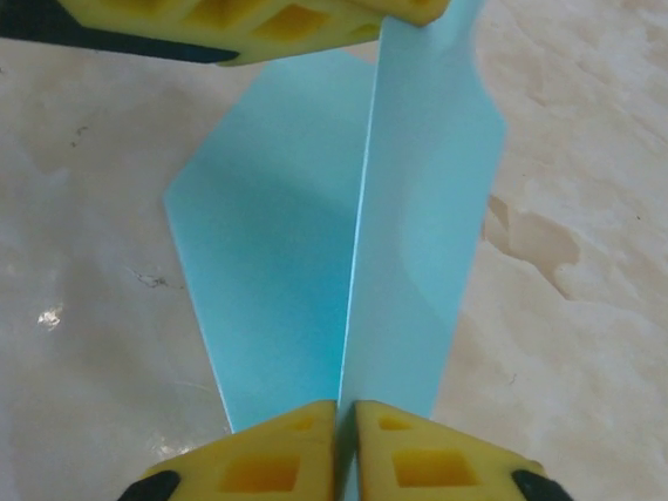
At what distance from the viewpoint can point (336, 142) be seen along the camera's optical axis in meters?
0.167

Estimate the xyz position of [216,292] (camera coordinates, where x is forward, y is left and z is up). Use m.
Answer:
(0.132, 0.033, -0.012)

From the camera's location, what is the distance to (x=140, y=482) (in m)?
0.063

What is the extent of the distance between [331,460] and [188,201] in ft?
0.326

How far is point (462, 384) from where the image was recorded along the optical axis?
13.4 cm

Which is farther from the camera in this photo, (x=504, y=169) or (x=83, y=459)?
(x=504, y=169)

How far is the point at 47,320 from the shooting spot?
0.119 metres

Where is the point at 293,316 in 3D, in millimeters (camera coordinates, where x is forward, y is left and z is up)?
(133, 12, -19)

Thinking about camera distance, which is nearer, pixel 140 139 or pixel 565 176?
pixel 140 139

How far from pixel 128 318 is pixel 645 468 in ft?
0.505

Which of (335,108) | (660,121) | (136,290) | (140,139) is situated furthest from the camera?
(660,121)

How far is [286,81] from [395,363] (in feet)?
0.370

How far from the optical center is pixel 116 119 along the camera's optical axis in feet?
0.503

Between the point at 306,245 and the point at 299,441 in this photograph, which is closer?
the point at 299,441

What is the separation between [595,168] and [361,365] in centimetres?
13.9

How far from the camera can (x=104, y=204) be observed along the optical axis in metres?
0.138

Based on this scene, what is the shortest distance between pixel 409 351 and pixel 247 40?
0.094 metres

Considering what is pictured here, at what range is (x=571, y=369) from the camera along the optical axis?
0.143 metres

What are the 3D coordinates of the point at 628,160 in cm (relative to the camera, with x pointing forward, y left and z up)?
(19.8, -13.0, 4.0)

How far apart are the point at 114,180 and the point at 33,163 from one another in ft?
0.077

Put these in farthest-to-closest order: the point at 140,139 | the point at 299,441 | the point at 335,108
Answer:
1. the point at 335,108
2. the point at 140,139
3. the point at 299,441

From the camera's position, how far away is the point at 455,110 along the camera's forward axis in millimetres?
186

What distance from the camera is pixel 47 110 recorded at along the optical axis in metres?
0.149
